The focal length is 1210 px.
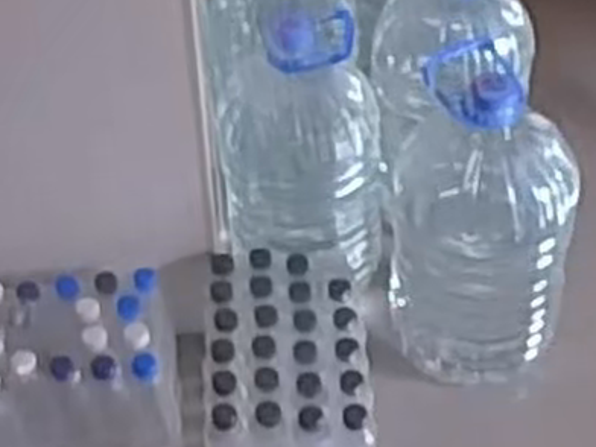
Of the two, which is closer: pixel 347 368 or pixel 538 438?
pixel 347 368

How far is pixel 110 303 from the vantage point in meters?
1.647

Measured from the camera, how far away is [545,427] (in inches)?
71.25

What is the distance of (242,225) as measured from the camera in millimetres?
1831

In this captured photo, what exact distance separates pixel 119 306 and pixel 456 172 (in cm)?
49.6

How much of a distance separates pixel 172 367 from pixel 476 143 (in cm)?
51.8

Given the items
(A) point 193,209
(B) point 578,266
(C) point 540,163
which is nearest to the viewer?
(C) point 540,163

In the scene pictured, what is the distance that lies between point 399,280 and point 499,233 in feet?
0.814

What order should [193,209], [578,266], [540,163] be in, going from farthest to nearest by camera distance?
[578,266] → [193,209] → [540,163]

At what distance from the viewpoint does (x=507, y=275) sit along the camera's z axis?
62.84 inches

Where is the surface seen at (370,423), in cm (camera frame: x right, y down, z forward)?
(8.7, 24.4, 149.5)

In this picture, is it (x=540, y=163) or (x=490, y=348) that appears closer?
(x=540, y=163)

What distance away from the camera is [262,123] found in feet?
5.684

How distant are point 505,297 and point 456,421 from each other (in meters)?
0.274

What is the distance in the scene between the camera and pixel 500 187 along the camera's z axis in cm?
149.1

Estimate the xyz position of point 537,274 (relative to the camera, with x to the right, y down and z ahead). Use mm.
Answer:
(309, 66, 1608)

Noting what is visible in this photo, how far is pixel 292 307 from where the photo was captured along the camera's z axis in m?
1.628

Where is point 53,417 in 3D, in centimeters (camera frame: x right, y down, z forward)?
(-32.3, 25.7, 158.2)

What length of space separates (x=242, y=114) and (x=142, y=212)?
0.204 m

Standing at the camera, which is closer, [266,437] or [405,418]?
[266,437]

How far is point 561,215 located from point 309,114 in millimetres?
354

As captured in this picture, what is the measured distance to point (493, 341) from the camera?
67.06 inches

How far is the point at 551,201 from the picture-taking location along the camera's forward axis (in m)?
1.513
